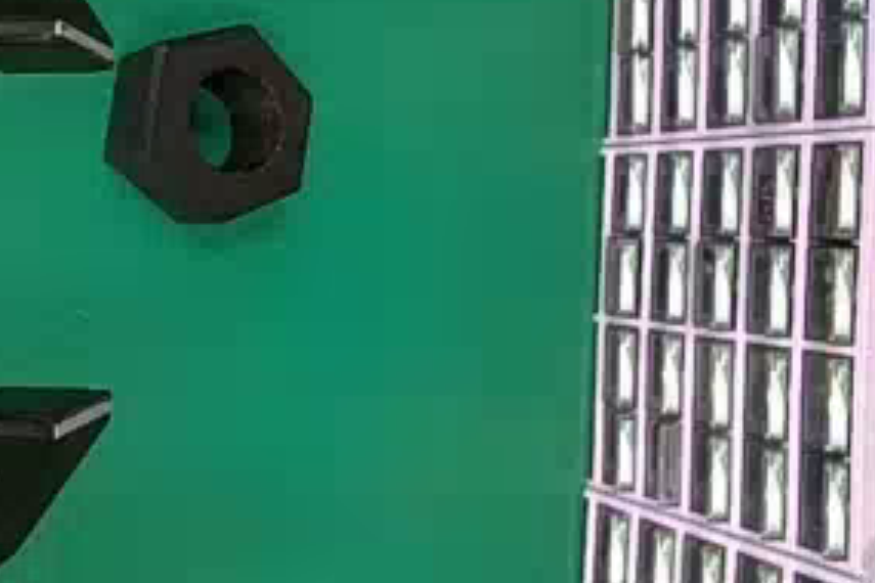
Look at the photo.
Measured across, the black hexagonal nut comes to 98 millimeters.
In camera coordinates, the black hexagonal nut has a depth of 304 millimeters.
